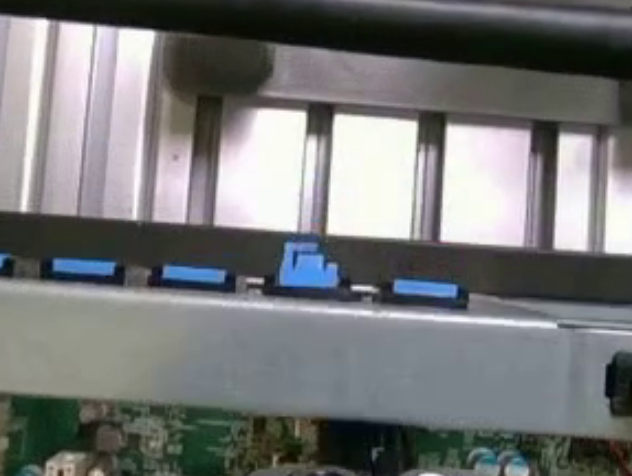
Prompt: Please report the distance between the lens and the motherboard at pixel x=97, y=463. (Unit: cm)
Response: 27.8 centimeters.

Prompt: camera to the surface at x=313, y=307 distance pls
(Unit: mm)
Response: 132 millimeters.

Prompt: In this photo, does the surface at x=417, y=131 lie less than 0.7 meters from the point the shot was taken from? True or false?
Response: True.

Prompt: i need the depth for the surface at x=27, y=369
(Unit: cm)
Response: 13.1 centimeters.

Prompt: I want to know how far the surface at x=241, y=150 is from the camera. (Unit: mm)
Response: 304 millimeters.

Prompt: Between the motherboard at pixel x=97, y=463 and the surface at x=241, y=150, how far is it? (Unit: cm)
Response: 11.4 centimeters.

